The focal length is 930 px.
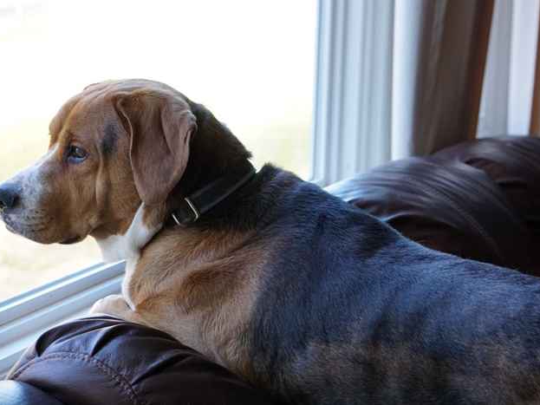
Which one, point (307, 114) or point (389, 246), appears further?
point (307, 114)

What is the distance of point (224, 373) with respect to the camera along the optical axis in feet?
4.43

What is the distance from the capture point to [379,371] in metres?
1.40

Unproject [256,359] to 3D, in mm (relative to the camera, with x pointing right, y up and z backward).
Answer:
(-21, -249, -1471)

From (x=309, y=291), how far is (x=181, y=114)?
14.0 inches

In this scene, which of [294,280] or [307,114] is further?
[307,114]

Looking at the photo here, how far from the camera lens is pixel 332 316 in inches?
57.0

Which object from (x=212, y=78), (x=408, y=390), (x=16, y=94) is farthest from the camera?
(x=212, y=78)

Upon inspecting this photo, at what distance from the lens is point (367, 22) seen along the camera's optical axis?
255 centimetres

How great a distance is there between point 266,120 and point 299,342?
4.00 feet

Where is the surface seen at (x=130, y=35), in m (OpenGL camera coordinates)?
(-0.33, 0.39, -2.17)

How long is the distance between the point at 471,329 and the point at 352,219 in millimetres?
319

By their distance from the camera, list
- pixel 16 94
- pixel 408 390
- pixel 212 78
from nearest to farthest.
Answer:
1. pixel 408 390
2. pixel 16 94
3. pixel 212 78

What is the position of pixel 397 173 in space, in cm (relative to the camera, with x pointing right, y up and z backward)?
(28, 6, -203)

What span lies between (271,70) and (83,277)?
80cm

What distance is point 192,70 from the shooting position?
92.4 inches

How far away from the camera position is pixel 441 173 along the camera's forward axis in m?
2.09

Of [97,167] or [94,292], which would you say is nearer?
[97,167]

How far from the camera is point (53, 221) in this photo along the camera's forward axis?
62.2 inches

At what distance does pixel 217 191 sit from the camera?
157cm

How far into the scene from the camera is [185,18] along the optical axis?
2.28m

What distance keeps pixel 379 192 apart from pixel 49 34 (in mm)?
802

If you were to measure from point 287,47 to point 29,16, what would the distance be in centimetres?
82
